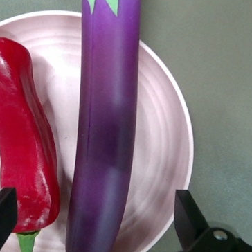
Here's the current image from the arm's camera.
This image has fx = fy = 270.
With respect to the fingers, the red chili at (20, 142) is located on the left.
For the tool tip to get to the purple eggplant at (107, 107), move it 0.3 inches right, 2.4 inches up and 0.0 inches forward.
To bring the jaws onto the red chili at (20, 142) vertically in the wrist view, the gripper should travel 1.4 inches up.
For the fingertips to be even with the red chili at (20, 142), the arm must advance 0.7 inches.
